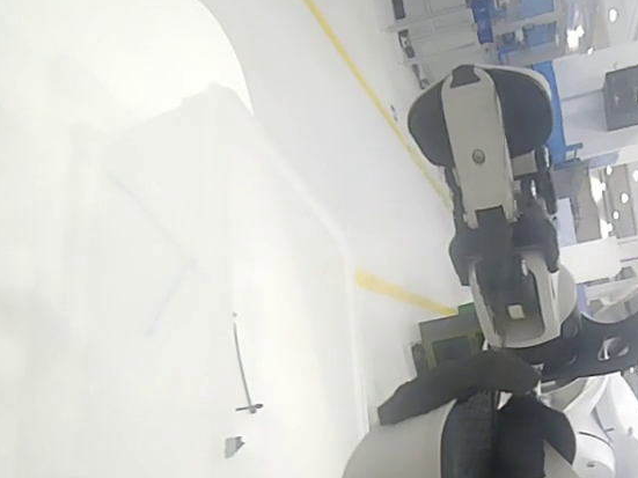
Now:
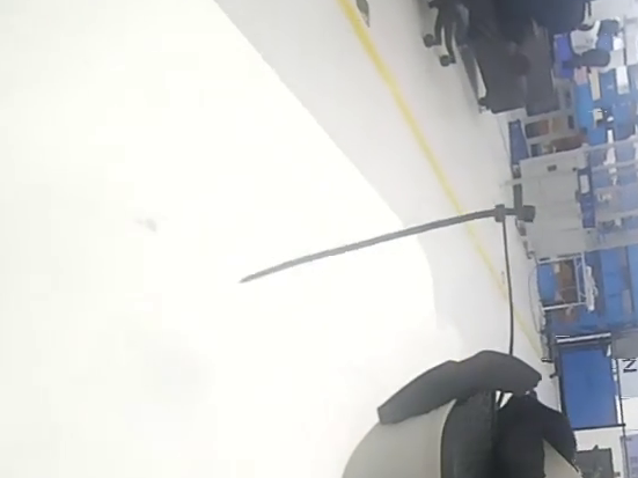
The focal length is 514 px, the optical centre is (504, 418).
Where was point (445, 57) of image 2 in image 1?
out of view
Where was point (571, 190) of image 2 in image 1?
out of view
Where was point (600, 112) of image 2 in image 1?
out of view
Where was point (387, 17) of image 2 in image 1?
out of view
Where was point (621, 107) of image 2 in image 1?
out of view
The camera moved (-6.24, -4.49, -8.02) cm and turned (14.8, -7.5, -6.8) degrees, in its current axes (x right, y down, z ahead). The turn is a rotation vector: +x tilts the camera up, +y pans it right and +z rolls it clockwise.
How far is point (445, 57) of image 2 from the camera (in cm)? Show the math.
Match in image 1: out of view, so can't triangulate
Depth ~ 331.9 cm
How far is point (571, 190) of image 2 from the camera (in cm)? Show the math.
Match in image 1: out of view, so can't triangulate
Depth ~ 537.5 cm
